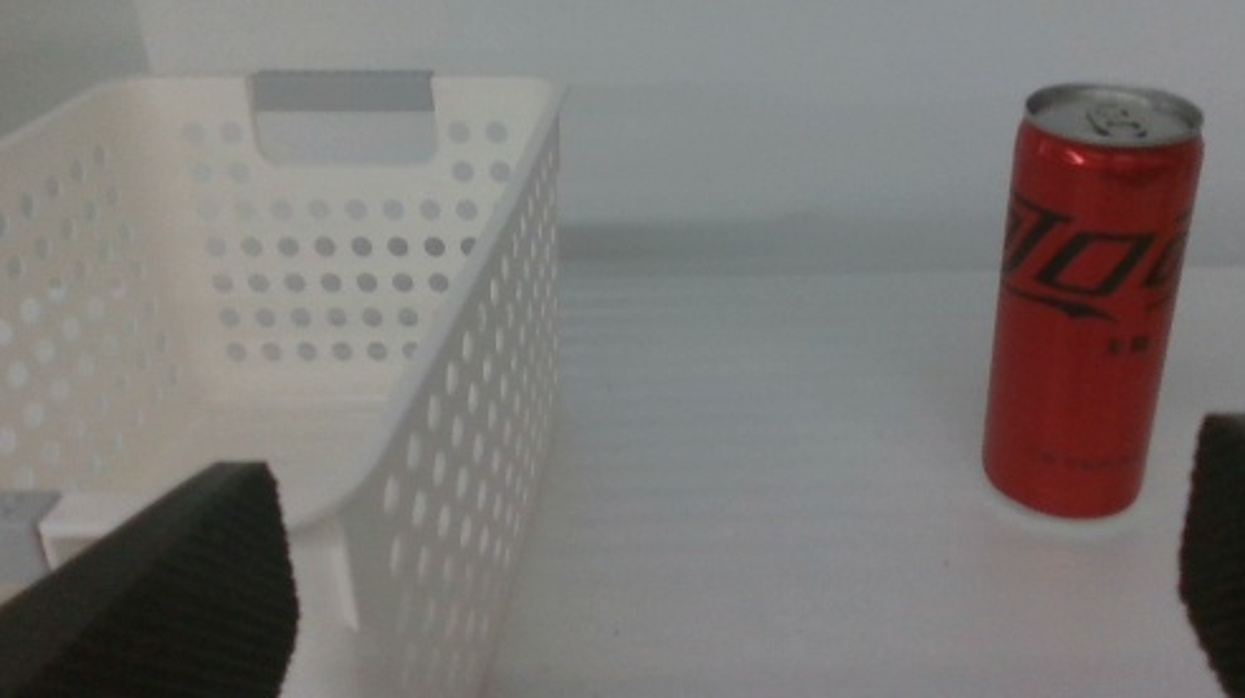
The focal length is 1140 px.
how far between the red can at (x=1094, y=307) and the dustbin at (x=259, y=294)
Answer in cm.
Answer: I get 31.9 centimeters.
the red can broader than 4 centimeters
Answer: yep
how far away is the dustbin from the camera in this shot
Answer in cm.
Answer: I'd estimate 46.4 centimeters.
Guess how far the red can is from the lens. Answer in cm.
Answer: Estimated at 36.1 centimeters.
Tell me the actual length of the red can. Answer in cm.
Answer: 14.8 centimeters, roughly.
